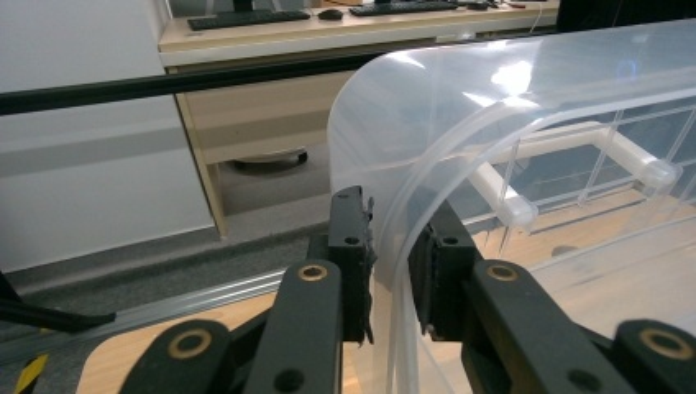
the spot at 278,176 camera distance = 184.2 centimeters
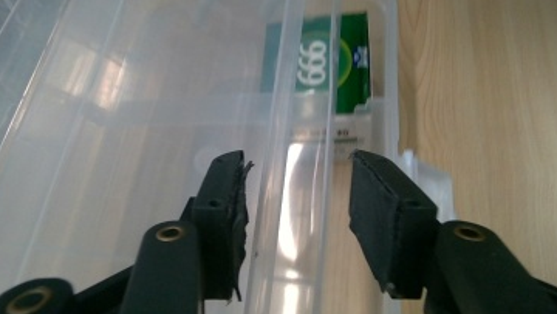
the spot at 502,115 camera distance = 26.7 centimeters
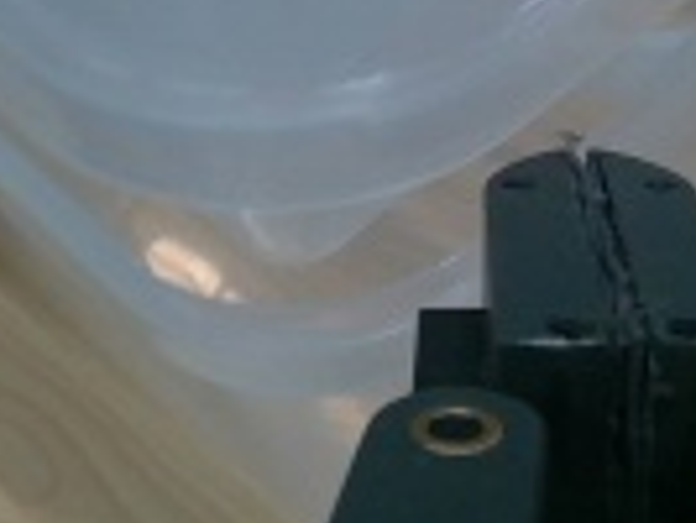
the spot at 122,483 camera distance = 24.4 centimeters
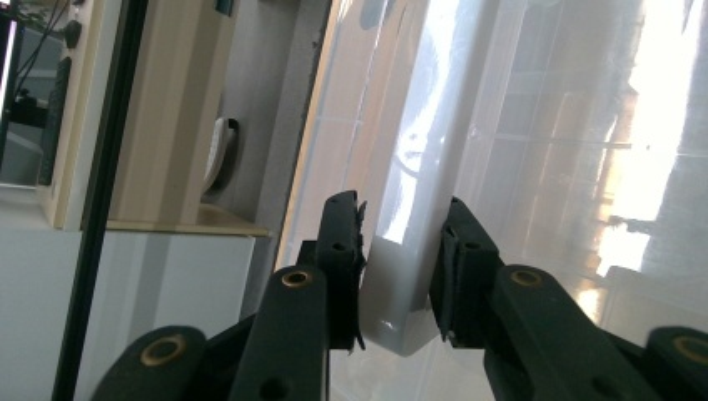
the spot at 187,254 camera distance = 134.7 centimeters
